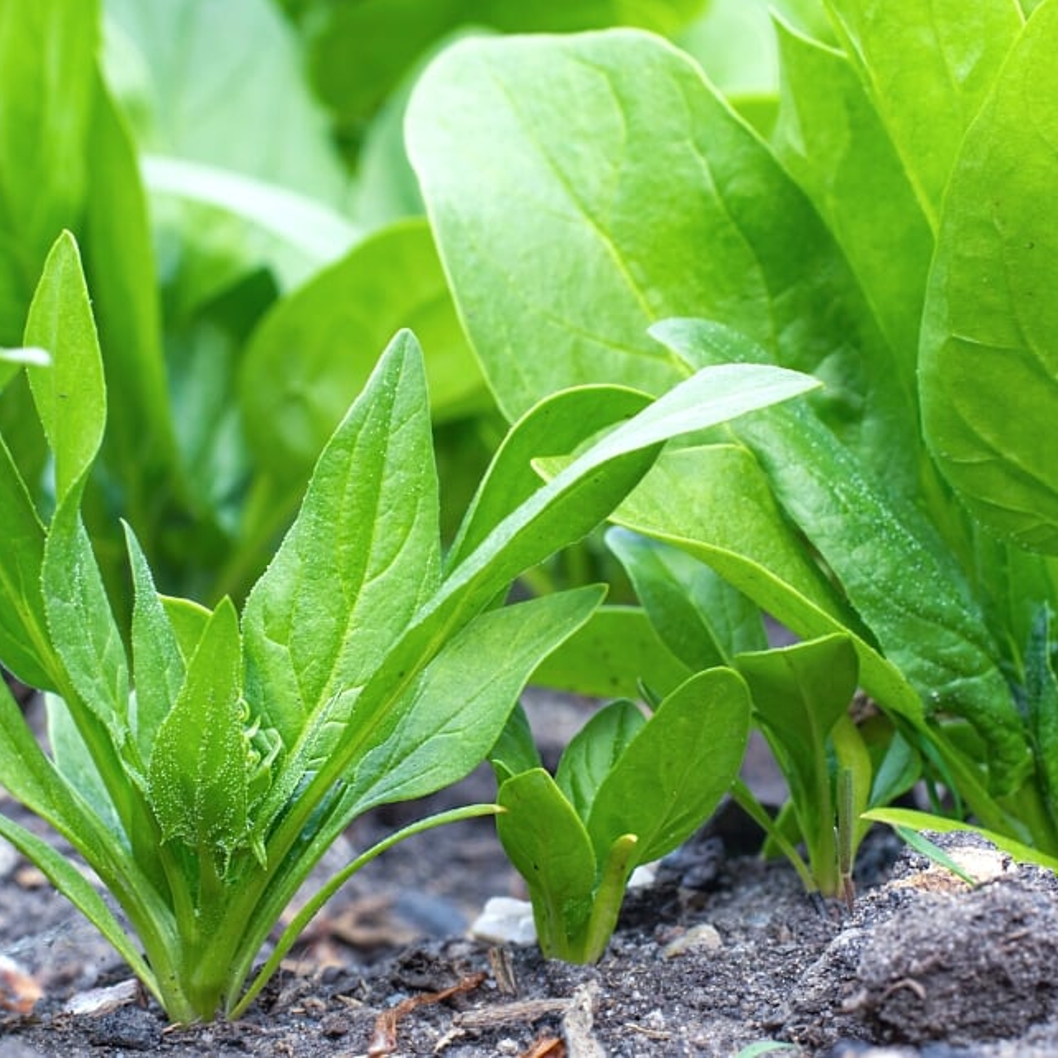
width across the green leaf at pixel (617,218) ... 0.066m
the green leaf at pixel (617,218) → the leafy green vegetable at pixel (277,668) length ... 0.107m
